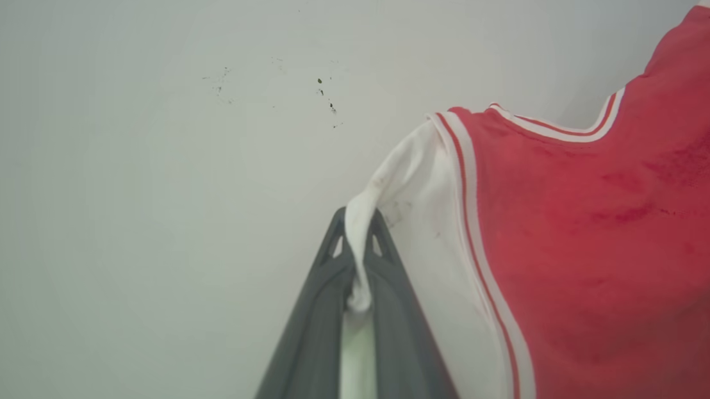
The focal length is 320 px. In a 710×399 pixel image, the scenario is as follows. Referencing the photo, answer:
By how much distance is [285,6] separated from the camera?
0.774 feet

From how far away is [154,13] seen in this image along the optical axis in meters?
0.221

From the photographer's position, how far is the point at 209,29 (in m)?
0.224

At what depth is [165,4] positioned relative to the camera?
222 mm
